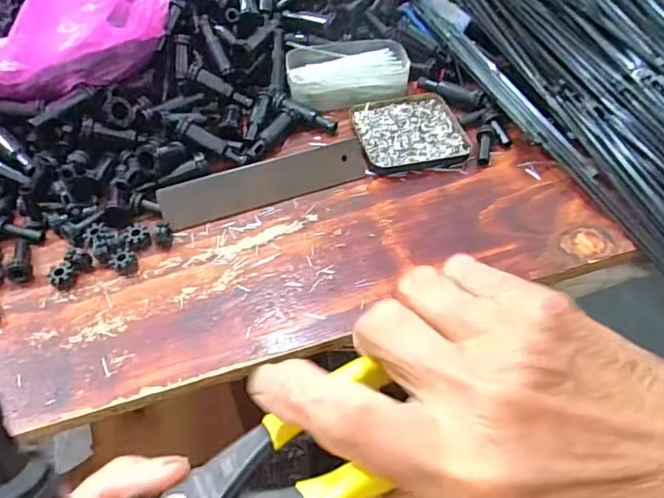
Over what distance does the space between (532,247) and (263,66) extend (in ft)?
1.02

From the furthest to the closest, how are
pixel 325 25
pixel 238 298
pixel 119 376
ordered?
pixel 325 25 > pixel 238 298 > pixel 119 376

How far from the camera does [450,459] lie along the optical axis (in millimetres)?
150

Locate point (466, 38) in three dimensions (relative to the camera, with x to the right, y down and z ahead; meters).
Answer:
(0.138, -0.214, 0.548)

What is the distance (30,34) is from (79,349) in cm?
25.8

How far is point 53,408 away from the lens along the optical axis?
0.34m

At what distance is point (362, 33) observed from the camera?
1.861 feet

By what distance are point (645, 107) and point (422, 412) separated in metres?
0.43

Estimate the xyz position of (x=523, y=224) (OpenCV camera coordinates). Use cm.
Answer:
(15.9, -2.0, 44.4)

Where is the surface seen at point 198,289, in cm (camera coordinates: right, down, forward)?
(-10.1, 3.1, 40.4)

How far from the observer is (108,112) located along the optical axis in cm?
46.4

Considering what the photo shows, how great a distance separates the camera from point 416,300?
0.19 m

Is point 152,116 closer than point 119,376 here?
No

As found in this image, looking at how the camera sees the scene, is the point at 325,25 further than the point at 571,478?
Yes

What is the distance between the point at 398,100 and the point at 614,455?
17.29 inches

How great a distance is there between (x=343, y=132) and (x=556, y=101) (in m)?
0.20

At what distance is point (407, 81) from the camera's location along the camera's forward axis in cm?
53.6

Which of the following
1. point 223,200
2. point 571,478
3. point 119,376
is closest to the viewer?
point 571,478

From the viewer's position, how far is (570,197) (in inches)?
18.04

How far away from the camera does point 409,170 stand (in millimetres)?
483

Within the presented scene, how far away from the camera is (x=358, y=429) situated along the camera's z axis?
0.16 meters

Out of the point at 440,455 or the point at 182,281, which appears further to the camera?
the point at 182,281

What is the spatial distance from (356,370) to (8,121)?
421 millimetres
